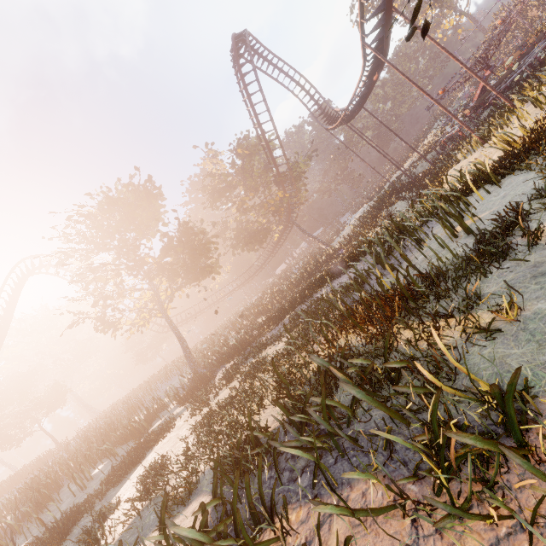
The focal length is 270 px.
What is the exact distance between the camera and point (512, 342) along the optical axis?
3.07 meters

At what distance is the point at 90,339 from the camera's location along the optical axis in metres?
50.0

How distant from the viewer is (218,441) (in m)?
6.83

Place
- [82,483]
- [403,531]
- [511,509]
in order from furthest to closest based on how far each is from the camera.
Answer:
[82,483] > [403,531] > [511,509]

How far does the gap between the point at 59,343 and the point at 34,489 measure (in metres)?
38.8

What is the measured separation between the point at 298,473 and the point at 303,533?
0.68m

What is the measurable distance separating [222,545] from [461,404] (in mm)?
2960

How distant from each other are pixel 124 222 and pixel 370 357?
19.0 meters

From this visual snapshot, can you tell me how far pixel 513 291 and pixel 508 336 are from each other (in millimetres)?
971

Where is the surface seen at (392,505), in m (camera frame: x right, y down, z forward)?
(1.02, 2.00, 2.35)

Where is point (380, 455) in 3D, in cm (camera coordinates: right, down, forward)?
(119, 201, 302)

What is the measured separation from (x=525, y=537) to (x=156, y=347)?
54332mm

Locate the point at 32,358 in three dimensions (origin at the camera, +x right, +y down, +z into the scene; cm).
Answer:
(-4220, 1507, 4797)

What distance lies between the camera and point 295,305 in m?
16.7

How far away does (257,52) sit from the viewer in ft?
103

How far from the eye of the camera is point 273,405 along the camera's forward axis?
6398 millimetres

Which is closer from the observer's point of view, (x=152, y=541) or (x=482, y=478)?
(x=482, y=478)

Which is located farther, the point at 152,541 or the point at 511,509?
the point at 152,541

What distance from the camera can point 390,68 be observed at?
70750mm

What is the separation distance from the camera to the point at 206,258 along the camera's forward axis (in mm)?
19922

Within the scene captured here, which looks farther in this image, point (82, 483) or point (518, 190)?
point (82, 483)

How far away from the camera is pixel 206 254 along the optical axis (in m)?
19.7

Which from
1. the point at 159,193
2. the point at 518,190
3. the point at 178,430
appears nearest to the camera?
the point at 518,190
